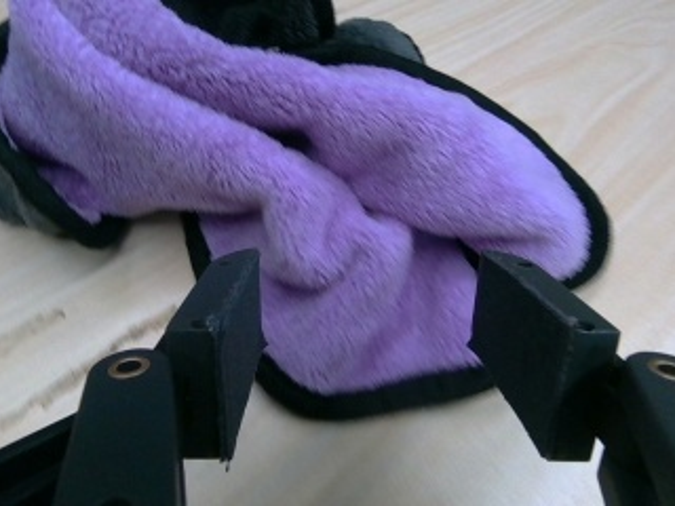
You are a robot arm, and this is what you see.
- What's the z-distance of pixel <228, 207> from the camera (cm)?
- 14.9 cm.
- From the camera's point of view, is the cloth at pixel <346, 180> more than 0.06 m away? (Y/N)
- Y.
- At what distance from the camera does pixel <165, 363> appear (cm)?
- 6.8 cm.
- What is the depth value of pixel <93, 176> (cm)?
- 15.0 cm.
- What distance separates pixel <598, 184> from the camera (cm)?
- 19.2 cm.
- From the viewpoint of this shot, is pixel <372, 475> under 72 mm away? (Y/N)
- N.
